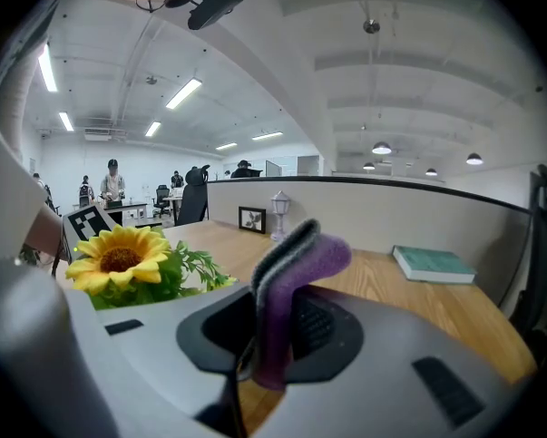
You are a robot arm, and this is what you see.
Where along the depth axis is the spot at (x=393, y=226), counting from the camera?
Answer:
38.1 cm.
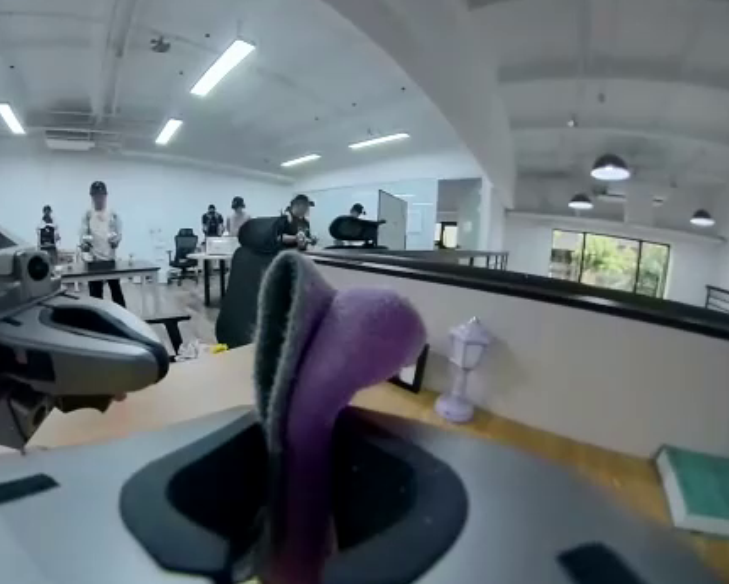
Where along the depth axis is the spot at (x=268, y=398), counting from the camera?
Answer:
8.3 cm.
